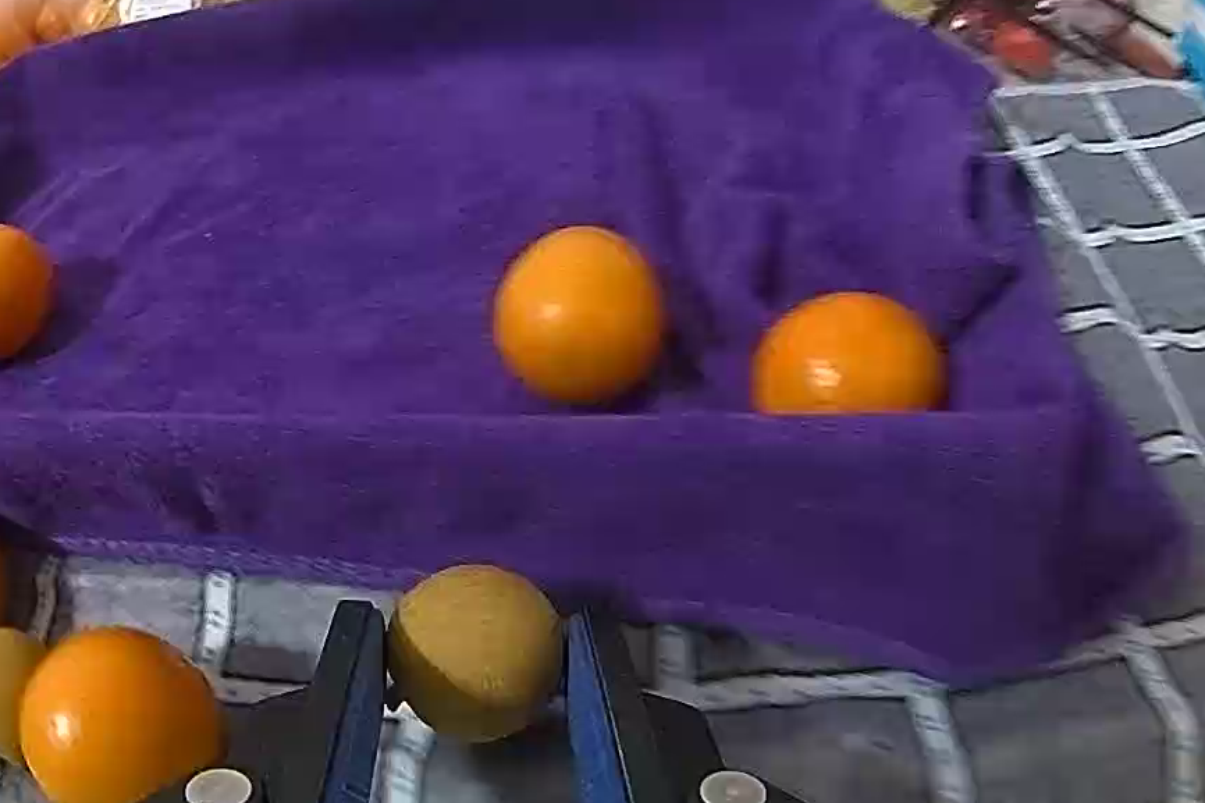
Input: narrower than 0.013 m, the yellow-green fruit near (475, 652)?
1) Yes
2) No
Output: 2) No
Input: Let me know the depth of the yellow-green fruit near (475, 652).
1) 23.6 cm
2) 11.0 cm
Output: 2) 11.0 cm
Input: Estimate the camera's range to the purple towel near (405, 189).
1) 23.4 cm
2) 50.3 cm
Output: 1) 23.4 cm
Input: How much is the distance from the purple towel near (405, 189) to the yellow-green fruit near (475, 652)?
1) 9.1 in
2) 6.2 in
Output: 2) 6.2 in
